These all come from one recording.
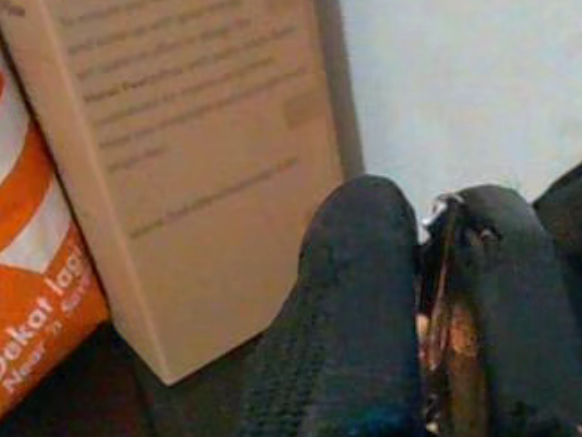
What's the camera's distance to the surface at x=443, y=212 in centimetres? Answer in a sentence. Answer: The distance from the camera to the surface at x=443, y=212 comes out to 9.5 cm.
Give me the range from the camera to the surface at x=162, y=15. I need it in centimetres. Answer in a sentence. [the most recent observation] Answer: By my estimate, the surface at x=162, y=15 is 42.5 cm from the camera.
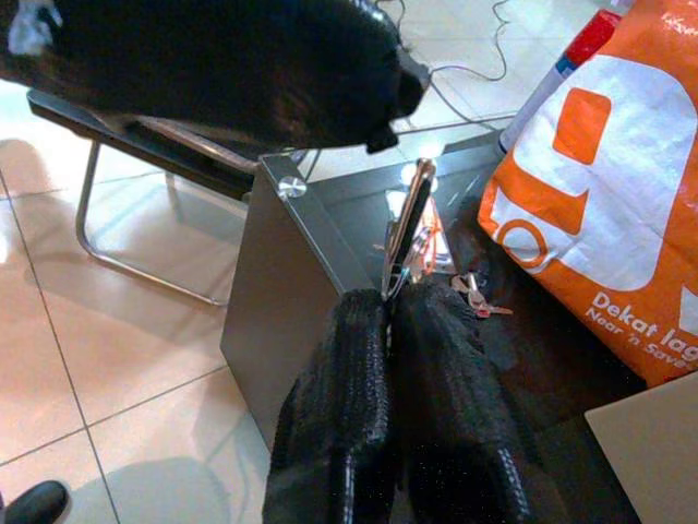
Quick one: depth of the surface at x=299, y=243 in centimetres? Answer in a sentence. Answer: From where the picture was taken, the surface at x=299, y=243 is about 44.2 cm away.
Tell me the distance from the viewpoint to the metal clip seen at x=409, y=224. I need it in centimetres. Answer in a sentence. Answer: Seen from the camera, the metal clip seen at x=409, y=224 lies at a depth of 8.8 cm.
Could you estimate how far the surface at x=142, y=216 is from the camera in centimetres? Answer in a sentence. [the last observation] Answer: Looking through the camera, the surface at x=142, y=216 is about 102.9 cm away.
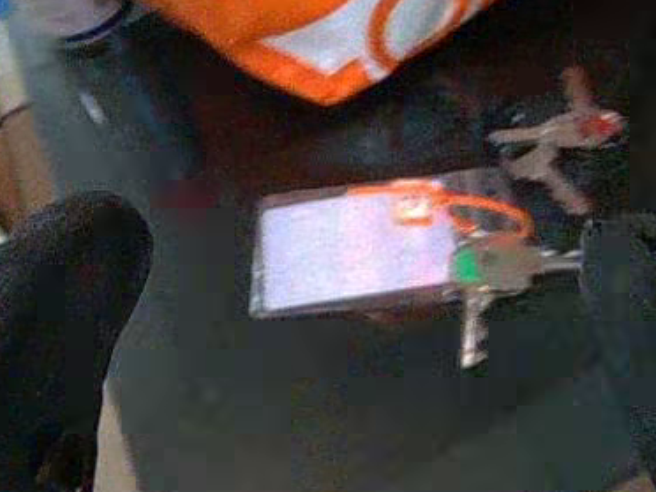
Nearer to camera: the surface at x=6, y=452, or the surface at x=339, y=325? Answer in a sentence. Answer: In this photo, of the surface at x=6, y=452 and the surface at x=339, y=325, the one closer to the camera is the surface at x=6, y=452.
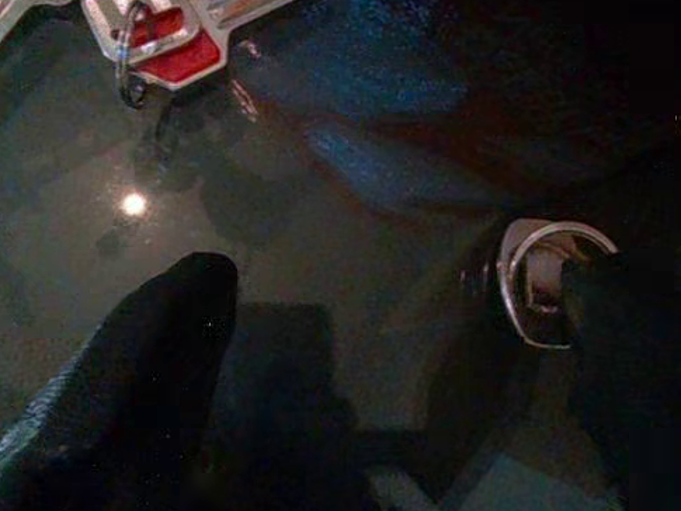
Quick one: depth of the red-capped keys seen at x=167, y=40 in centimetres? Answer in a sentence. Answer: The red-capped keys seen at x=167, y=40 have a depth from the camera of 10.8 cm.
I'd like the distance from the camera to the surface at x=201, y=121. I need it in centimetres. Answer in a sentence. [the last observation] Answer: The surface at x=201, y=121 lies at roughly 12.9 cm from the camera.
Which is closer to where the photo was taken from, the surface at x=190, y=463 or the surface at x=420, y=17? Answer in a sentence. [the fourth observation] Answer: Of the surface at x=190, y=463 and the surface at x=420, y=17, the one in front from the camera's view is the surface at x=190, y=463.
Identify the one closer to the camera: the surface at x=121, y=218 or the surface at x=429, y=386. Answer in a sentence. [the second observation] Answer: The nearer to the camera, of the surface at x=121, y=218 and the surface at x=429, y=386, is the surface at x=429, y=386.
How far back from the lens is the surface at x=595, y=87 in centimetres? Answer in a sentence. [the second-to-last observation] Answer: The surface at x=595, y=87 has a depth from the camera of 33.0 cm.
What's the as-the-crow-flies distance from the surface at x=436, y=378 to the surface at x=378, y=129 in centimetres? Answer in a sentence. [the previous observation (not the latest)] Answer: A straight line from the surface at x=436, y=378 to the surface at x=378, y=129 would be 12.7 cm long.
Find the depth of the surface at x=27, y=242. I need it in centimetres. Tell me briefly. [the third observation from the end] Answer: The camera depth at the surface at x=27, y=242 is 91.3 cm.
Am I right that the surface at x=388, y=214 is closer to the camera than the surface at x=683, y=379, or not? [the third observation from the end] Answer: no
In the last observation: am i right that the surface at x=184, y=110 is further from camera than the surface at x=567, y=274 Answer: yes
